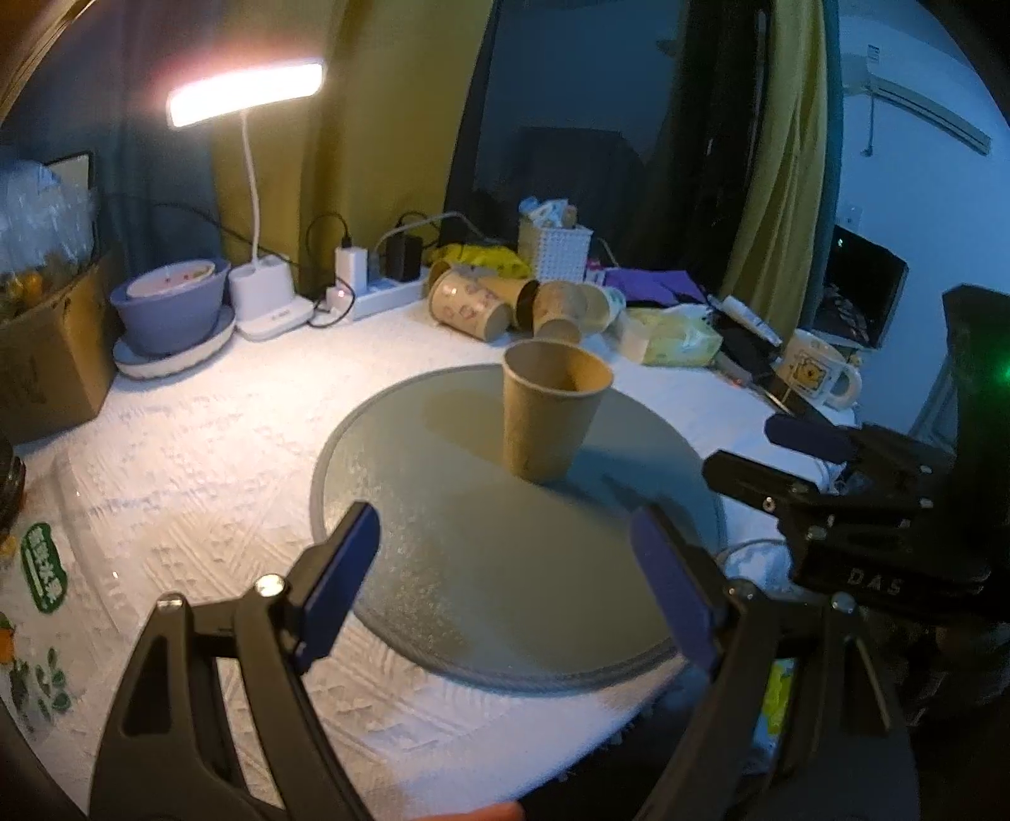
From the camera, which is not to the left of the other, the desk lamp or the plain tan cup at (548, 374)?
the plain tan cup
If the plain tan cup were slid straight toward the desk lamp, would it move left or right across the image?
left
If I push the purple bowl at (177, 329) from its left side, will it move toward the centre or away from the centre of the photo?
toward the centre
If the plain tan cup and the desk lamp were towed in a line straight toward the camera, would the desk lamp be in front?
no
